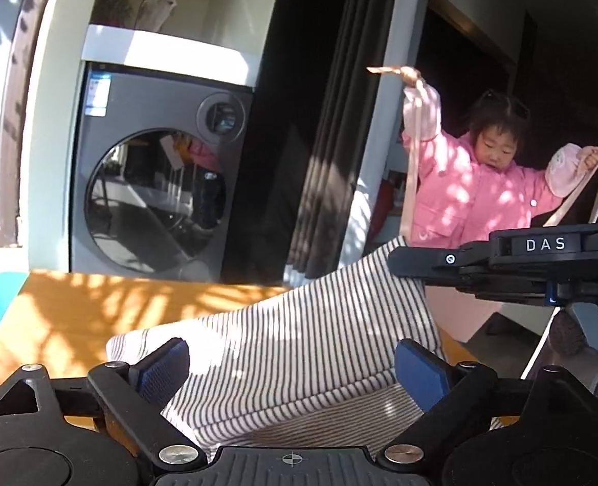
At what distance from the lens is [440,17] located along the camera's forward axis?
8.004 feet

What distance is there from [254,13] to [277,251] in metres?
1.047

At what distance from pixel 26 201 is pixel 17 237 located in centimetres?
14.3

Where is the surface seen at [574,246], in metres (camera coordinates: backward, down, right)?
(-0.144, 0.001, 0.127)

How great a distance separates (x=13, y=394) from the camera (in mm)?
72

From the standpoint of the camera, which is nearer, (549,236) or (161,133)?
(549,236)

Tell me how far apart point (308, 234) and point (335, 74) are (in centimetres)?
69.9

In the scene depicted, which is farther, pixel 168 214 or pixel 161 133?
pixel 168 214

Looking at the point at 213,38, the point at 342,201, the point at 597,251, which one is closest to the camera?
the point at 597,251

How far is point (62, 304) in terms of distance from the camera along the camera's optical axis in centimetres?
37.6

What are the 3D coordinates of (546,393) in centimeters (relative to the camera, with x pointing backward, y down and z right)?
(-7.5, 3.7, 6.1)

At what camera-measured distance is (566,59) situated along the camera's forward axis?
3099mm

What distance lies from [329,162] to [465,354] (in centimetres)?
117.1

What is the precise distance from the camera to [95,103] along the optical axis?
100.5cm

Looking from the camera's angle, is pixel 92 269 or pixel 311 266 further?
pixel 311 266

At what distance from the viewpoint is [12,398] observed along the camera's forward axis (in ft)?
0.234

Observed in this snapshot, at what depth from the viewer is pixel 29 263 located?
107.6 centimetres

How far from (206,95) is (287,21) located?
45.7 cm

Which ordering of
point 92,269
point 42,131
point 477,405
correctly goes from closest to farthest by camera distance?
point 477,405 → point 42,131 → point 92,269

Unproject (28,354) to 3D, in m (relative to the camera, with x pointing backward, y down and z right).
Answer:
(-0.283, 0.104, -0.254)

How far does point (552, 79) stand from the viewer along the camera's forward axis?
3264mm

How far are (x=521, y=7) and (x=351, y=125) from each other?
3338mm

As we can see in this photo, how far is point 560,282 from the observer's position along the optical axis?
0.585 feet
